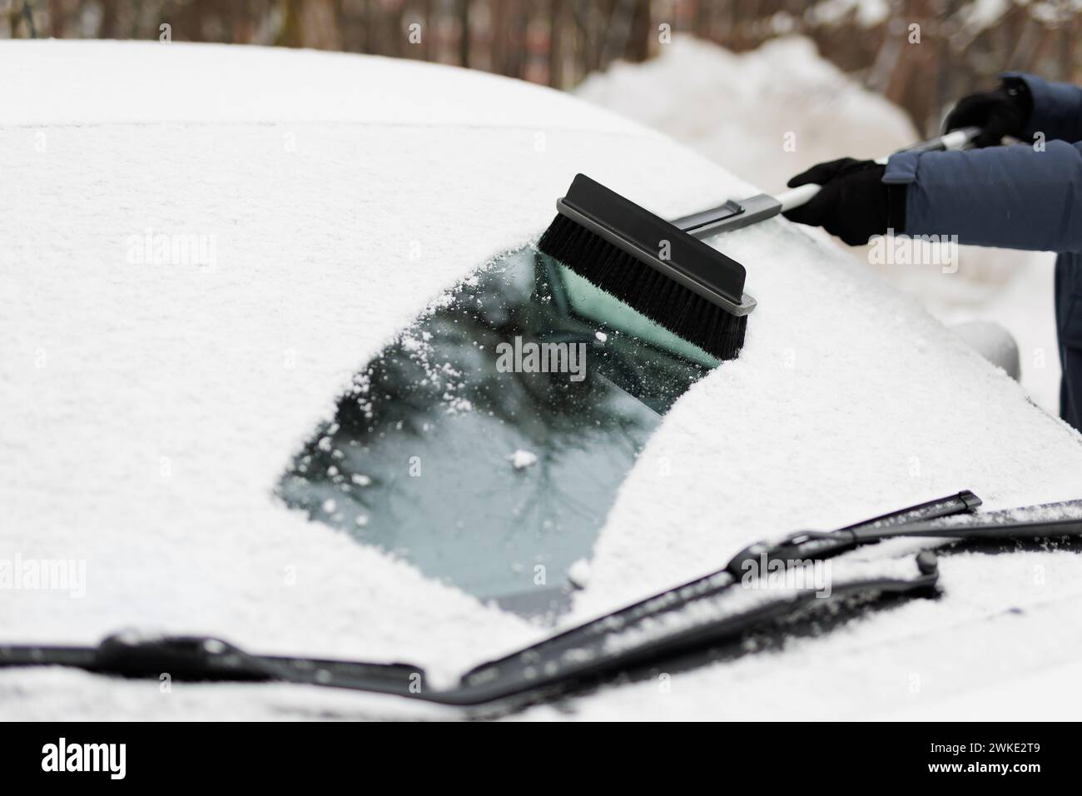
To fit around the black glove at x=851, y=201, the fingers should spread 10 centimeters.
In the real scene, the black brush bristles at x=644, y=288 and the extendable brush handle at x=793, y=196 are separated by 36 centimeters, point to point.
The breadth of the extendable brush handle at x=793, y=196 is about 2 centimeters.
